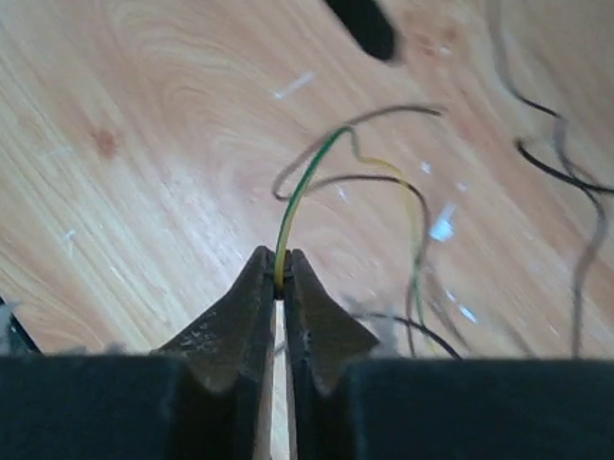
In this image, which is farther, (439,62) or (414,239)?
(414,239)

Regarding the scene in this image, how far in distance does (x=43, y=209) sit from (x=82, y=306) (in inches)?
2.30

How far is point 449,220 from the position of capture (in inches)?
10.05

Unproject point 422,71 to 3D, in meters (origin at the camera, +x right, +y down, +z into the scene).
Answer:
(0.050, -0.070, 0.243)

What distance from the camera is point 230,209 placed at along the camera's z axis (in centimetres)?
27.8

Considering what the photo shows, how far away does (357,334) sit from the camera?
9.1 centimetres

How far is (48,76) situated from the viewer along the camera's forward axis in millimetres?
284

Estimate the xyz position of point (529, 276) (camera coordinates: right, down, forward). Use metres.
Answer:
(0.098, 0.020, 0.253)

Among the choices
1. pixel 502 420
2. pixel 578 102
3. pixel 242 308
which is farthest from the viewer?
pixel 578 102

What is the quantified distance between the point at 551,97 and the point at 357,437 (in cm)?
23.5

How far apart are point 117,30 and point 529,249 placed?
8.74 inches

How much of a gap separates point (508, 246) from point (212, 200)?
0.462ft

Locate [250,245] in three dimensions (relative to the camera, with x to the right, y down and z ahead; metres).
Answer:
(-0.028, 0.007, 0.280)

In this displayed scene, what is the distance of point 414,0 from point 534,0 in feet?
0.159

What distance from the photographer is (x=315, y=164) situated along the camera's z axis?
0.856 feet

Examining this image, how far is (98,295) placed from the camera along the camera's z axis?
12.06 inches

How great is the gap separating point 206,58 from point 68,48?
77 mm

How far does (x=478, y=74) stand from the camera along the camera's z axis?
0.781 ft

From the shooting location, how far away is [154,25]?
26.5 centimetres

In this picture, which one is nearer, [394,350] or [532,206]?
[532,206]

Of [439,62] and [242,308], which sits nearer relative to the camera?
[242,308]

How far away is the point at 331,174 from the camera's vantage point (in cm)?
26.3

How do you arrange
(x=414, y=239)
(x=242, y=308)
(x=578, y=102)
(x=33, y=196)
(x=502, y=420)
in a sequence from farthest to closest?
(x=33, y=196) > (x=414, y=239) > (x=578, y=102) > (x=242, y=308) > (x=502, y=420)
